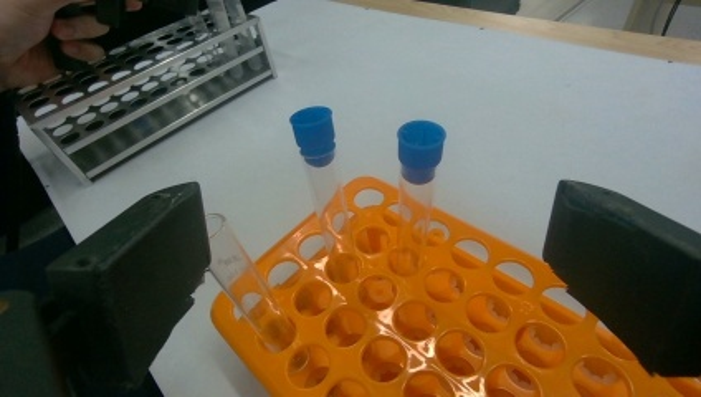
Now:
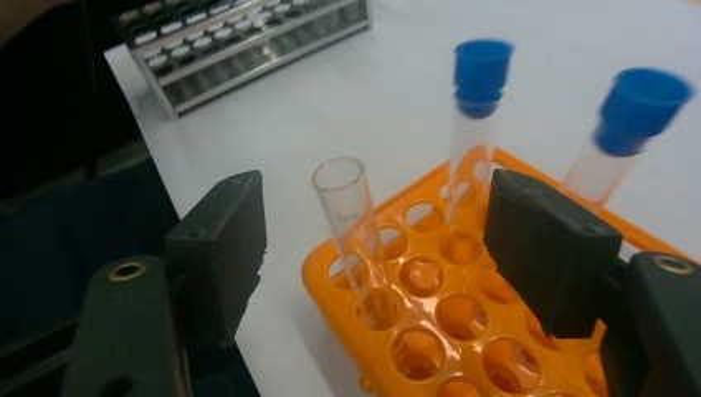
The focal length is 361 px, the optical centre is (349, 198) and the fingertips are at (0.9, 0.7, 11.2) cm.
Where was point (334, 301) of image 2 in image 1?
[240, 336]
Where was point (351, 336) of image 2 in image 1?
[254, 363]
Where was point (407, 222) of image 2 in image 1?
[304, 253]
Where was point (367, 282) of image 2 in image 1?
[264, 313]
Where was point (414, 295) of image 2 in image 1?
[308, 316]
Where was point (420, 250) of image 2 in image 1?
[312, 276]
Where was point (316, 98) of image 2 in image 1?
[228, 147]
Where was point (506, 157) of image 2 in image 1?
[377, 183]
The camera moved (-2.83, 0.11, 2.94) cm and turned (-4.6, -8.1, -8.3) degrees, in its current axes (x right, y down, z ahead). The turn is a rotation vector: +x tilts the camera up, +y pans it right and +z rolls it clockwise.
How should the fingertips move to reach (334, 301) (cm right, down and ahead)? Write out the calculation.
Match in image 1: (240, 336)
Lens distortion: small
Corrected for the turn = (240, 336) rotated by (4.6, 8.1, 8.3) degrees = (280, 287)
Parallax in x = 280 − 334 = -54 px
Pixels from centre = 280 − 349 = -69 px
Depth = (focal length × move right − pixels from centre × move ahead) ÷ parallax = (361 × (-2.83) − (-69) × 2.94) ÷ (-54) = (-1021.63 − (-202.86)) ÷ (-54) = -818.77 ÷ (-54) = 15.2 cm
Right of the camera = (x − centre x) × depth ÷ focal length = (334 − 349) × 15.2 ÷ 361 = -0.6 cm
Down from the camera = (y − centre y) × depth ÷ focal length = (301 − 198) × 15.2 ÷ 361 = 4.3 cm
From the fingertips = (right, down, depth) − fingertips = (-0.6, 4.3, 15.2) − (0.9, 0.7, 11.2) = (-1.5, 3.6, 4.0) cm
Between the fingers? no
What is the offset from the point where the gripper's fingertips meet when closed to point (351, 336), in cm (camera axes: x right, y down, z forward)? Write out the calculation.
Match in image 1: (254, 363)
Lens distortion: small
Corrected for the turn = (254, 363) rotated by (4.6, 8.1, 8.3) degrees = (290, 314)
Parallax in x = 290 − 351 = -61 px
Pixels from centre = 290 − 349 = -59 px
Depth = (focal length × move right − pixels from centre × move ahead) ÷ parallax = (361 × (-2.83) − (-59) × 2.94) ÷ (-61) = (-1021.63 − (-173.46)) ÷ (-61) = -848.17 ÷ (-61) = 13.9 cm
Right of the camera = (x − centre x) × depth ÷ focal length = (351 − 349) × 13.9 ÷ 361 = 0.1 cm
Down from the camera = (y − centre y) × depth ÷ focal length = (336 − 198) × 13.9 ÷ 361 = 5.3 cm
From the fingertips = (right, down, depth) − fingertips = (0.1, 5.3, 13.9) − (0.9, 0.7, 11.2) = (-0.8, 4.6, 2.7) cm
Between the fingers? no
